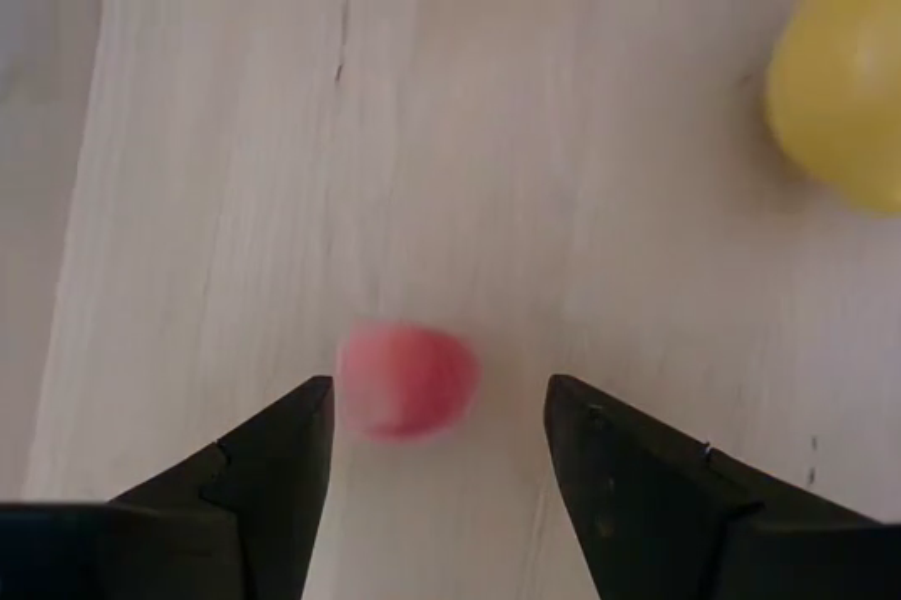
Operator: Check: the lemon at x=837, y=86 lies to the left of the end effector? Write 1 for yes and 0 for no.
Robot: 0
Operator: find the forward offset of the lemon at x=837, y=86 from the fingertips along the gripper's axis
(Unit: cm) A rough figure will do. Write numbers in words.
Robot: Two centimetres
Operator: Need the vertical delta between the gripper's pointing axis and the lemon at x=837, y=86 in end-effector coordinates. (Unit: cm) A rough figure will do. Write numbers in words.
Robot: Up: six centimetres
